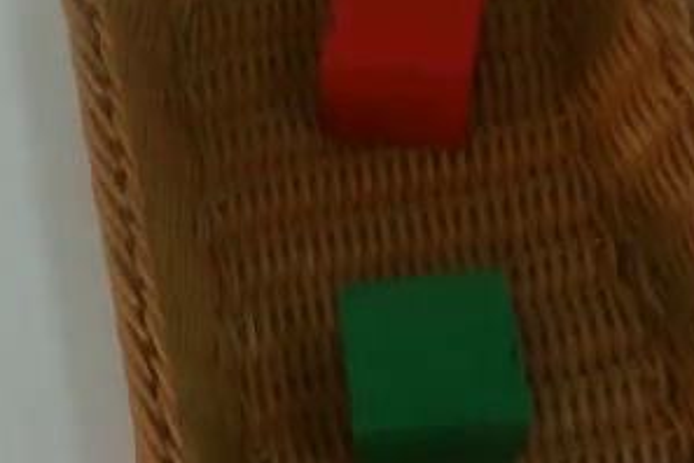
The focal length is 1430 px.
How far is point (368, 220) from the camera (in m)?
0.491
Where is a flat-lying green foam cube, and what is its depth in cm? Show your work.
Location: (438, 391)
Endpoints: (349, 386), (521, 366)
Apparent size = √((521 − 349)² + (386 − 366)²) = 173 px
Physical size ≈ 4.9 cm
Depth = focal length × physical size / apparent size = 1430 × 4.9 / 173 = 40.5 cm
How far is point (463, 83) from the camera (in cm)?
45.5
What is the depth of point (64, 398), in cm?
49.0
